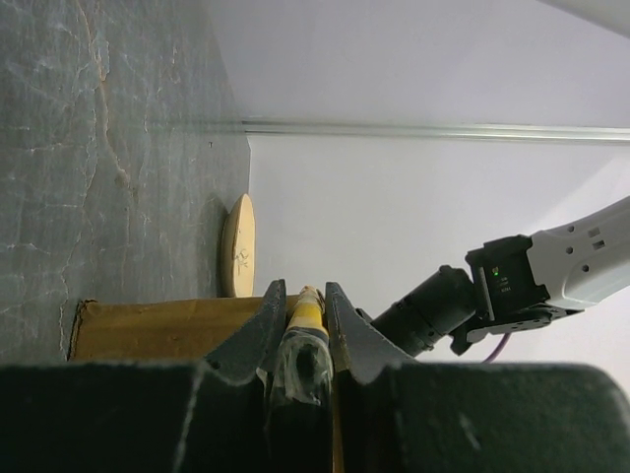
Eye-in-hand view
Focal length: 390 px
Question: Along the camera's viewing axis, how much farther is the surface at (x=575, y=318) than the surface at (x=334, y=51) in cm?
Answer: 17.1 centimeters

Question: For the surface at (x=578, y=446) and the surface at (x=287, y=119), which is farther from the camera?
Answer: The surface at (x=287, y=119)

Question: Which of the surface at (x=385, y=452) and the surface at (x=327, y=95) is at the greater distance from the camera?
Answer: The surface at (x=327, y=95)

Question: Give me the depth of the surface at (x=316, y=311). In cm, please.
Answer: 11.6 centimeters

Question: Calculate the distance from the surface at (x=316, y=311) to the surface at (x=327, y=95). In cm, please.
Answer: 71.2 centimeters

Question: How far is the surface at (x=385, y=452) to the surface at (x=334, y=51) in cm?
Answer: 68.0 centimeters

